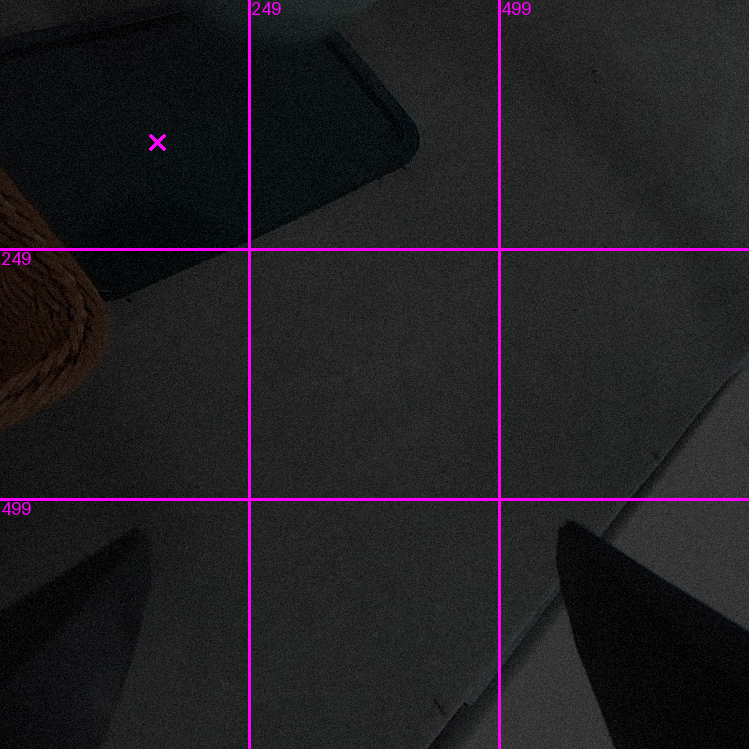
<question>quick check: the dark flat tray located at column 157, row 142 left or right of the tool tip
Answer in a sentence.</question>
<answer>To bring the tool in line with the dark flat tray located at column 157, row 142, nudge it left.</answer>
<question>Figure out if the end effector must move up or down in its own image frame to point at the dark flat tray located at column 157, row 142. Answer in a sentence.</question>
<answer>In the gripper's camera frame, the direction toward the dark flat tray located at column 157, row 142 is up.</answer>
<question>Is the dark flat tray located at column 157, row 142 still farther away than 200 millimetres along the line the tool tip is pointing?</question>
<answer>Yep</answer>
